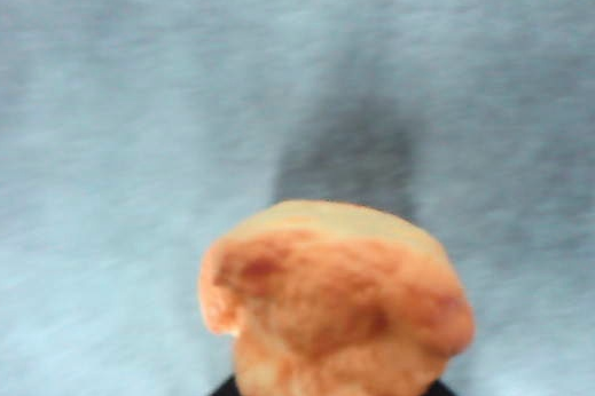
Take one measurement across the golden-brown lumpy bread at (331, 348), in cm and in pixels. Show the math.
Actual size ≈ 4.0 cm
Opposite edges: (241, 392), (461, 287)
Size in pixels = √((461 − 241)² + (392 − 287)²) = 244 px
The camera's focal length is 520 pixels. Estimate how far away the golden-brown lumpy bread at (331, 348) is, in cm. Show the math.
Depth = focal length × actual size / size in pixels = 520 × 4.0 / 244 = 8.5 cm
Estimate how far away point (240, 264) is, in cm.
8.5
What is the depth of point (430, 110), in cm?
11.3
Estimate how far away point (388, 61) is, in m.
0.11
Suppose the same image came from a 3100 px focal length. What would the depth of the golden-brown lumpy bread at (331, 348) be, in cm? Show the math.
Depth = focal length × actual size / size in pixels = 3100 × 4.0 / 244 = 50.8 cm
